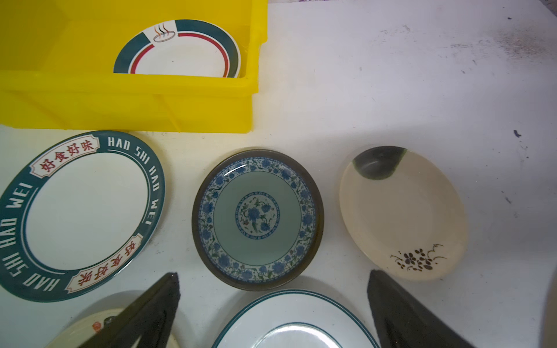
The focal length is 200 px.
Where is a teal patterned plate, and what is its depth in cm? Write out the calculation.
Position in the image: (258, 206)
Edges: (192, 220), (323, 220)
Apparent span = 323 - 192 = 131 px
Physical span: about 14.9 cm
Distance from the camera = focal length * physical span / apparent span = 200 * 14.9 / 131 = 22.7 cm
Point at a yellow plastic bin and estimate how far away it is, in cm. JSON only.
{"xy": [62, 90], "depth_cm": 19.2}
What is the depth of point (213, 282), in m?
0.211
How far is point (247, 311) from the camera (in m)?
0.188
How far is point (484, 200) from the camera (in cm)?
25.9
